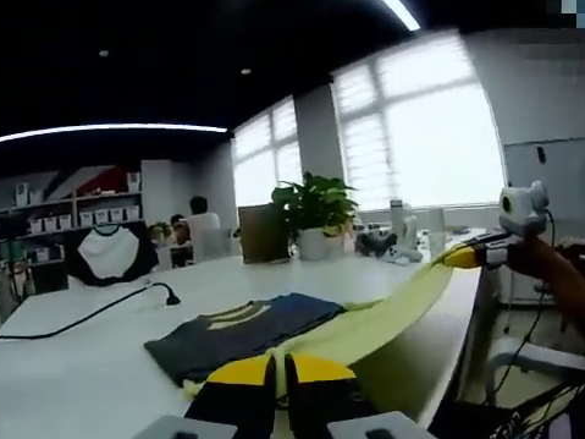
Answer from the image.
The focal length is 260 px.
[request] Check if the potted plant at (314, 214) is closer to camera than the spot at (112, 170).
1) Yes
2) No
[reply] 1) Yes
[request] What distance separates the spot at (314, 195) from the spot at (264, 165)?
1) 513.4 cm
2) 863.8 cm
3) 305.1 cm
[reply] 3) 305.1 cm
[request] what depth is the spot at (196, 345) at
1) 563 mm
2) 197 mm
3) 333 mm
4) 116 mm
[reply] 3) 333 mm
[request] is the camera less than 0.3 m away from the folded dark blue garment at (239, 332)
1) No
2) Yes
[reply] 1) No
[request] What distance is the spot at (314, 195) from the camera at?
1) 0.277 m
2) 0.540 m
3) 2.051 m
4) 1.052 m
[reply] 4) 1.052 m
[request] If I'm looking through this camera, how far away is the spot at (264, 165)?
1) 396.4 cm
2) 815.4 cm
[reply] 1) 396.4 cm
